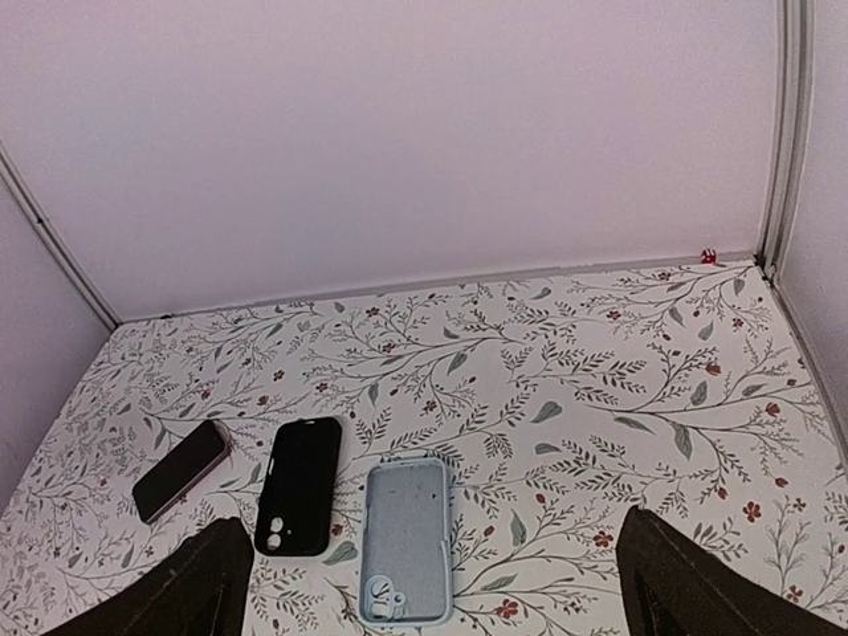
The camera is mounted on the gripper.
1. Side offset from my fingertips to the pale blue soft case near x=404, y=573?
left 1.8cm
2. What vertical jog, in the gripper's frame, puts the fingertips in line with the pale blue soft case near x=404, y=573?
down 24.1cm
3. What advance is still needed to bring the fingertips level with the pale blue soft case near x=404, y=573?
14.4cm
